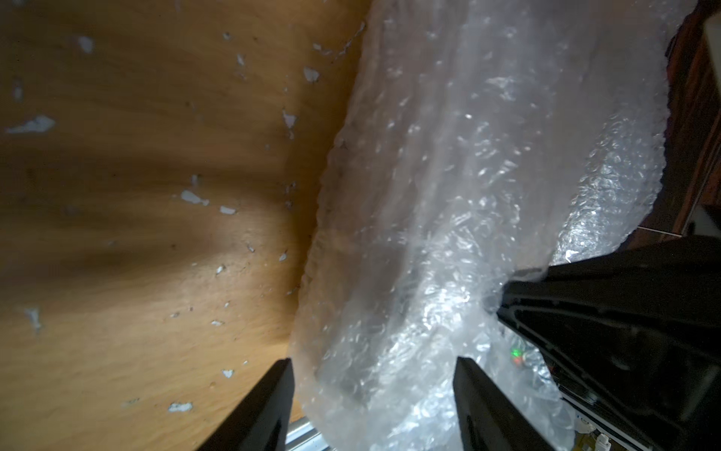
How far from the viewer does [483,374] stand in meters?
0.084

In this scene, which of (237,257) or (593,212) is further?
(593,212)

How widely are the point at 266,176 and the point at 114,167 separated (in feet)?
0.191

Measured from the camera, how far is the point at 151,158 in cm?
10.4

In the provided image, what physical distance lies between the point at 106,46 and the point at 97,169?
0.041 m

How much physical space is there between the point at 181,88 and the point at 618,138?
282mm

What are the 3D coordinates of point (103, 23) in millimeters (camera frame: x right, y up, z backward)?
(-91, 66, -87)

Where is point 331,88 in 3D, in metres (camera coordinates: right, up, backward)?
(-0.019, 0.073, -0.143)

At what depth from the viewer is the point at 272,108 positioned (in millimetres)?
127

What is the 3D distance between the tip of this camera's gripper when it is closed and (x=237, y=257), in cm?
8.8

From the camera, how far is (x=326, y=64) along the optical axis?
0.450 feet

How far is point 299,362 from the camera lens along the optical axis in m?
0.132

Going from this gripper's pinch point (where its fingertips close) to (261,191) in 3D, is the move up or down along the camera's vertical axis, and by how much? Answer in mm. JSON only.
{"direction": "up", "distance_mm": 68}

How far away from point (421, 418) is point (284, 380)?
0.080 metres

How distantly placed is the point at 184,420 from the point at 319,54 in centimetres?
20.6

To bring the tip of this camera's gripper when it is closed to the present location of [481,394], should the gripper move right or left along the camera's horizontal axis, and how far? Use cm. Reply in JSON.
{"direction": "right", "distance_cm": 3.7}

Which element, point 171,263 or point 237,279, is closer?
point 171,263

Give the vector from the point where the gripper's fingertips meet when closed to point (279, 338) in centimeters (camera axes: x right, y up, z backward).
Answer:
(-5.8, -2.1, -7.5)

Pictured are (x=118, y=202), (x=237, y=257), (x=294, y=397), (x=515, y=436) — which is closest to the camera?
(x=515, y=436)

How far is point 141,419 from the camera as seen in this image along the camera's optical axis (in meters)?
0.131

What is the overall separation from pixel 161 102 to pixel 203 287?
0.269ft

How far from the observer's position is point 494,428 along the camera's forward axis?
7.3cm

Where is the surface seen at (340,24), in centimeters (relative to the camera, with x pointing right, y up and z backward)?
(-1.3, 10.2, -13.6)

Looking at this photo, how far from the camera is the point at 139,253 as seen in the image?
0.110 meters

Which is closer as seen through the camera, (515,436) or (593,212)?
(515,436)

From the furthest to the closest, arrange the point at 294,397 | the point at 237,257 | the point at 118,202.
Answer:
the point at 294,397
the point at 237,257
the point at 118,202

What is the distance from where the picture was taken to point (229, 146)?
120mm
